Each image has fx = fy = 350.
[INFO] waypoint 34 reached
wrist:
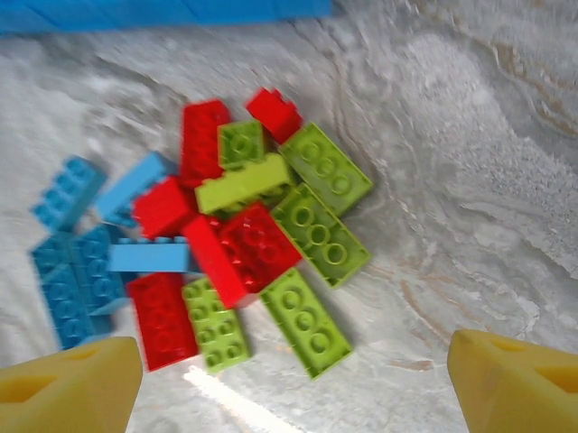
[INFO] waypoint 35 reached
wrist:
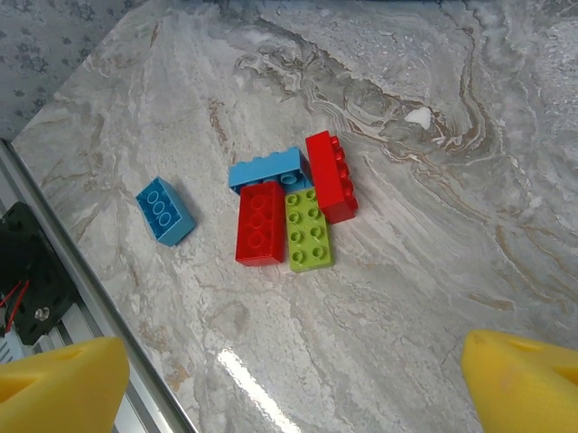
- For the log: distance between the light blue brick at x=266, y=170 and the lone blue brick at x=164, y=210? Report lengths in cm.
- approximately 11.0 centimeters
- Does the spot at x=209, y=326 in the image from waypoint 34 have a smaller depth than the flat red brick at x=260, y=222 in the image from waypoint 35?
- yes
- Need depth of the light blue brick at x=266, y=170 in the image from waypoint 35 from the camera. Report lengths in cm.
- approximately 28.0 centimeters
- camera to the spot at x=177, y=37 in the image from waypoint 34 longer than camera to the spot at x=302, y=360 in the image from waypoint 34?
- yes
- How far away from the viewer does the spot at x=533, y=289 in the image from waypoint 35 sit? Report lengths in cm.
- approximately 20.6 centimeters
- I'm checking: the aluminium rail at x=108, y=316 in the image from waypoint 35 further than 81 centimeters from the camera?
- no
